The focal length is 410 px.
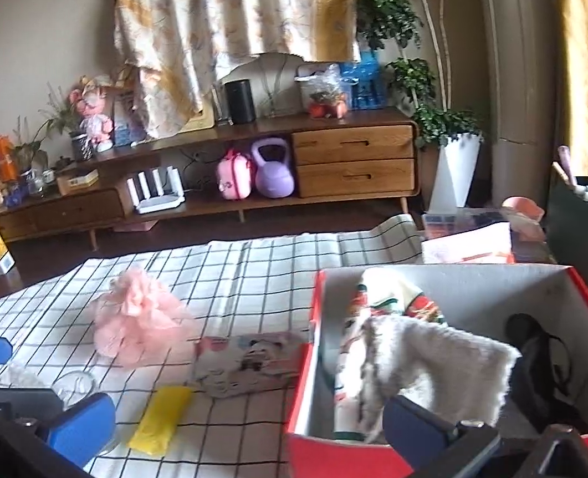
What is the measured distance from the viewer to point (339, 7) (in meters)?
1.623

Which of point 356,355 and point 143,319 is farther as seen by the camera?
point 143,319

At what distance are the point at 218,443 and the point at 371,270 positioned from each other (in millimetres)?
216

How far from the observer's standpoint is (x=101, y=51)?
1.817m

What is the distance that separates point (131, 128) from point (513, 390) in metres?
2.074

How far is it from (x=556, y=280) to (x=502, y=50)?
58.31 inches

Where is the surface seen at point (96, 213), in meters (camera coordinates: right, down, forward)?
(-0.966, -0.149, 1.883)

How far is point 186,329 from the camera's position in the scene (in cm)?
48.1

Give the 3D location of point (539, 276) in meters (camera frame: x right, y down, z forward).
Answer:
(0.258, 0.029, 0.377)

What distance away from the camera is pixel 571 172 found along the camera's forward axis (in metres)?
0.450

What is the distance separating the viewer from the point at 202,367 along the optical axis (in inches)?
16.53

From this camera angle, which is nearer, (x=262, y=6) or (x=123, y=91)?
(x=262, y=6)

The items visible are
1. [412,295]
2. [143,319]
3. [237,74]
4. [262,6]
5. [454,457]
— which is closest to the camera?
[454,457]

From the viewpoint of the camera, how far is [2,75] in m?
1.861

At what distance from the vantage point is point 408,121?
161.6 centimetres

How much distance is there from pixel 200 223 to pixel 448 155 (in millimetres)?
1232

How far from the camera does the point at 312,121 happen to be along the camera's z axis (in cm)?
175.7
